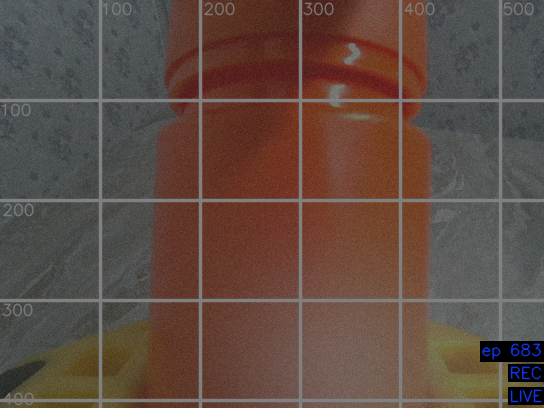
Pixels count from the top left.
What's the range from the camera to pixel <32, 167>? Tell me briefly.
The distance between the lens and pixel <32, 167> is 44.5 centimetres.

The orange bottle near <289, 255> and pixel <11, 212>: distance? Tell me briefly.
The estimated distance from pixel <11, 212> to the orange bottle near <289, 255> is 51.4 centimetres.

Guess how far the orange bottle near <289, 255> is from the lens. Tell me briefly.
Seen from the camera, the orange bottle near <289, 255> lies at a depth of 4.4 centimetres.

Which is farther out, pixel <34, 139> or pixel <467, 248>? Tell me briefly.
Comparing pixel <34, 139> with pixel <467, 248>, the object at greater depth is pixel <34, 139>.

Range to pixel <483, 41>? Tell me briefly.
The z-distance from the camera to pixel <483, 41> is 52.0 centimetres.

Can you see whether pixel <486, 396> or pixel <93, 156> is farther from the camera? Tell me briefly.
Of pixel <486, 396> and pixel <93, 156>, the one sitting further away is pixel <93, 156>.

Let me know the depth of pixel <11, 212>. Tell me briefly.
Relative to the camera, pixel <11, 212> sits at a depth of 42.6 centimetres.

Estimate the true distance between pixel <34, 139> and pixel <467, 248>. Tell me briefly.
A straight line from pixel <34, 139> to pixel <467, 248> would be 55.0 centimetres long.

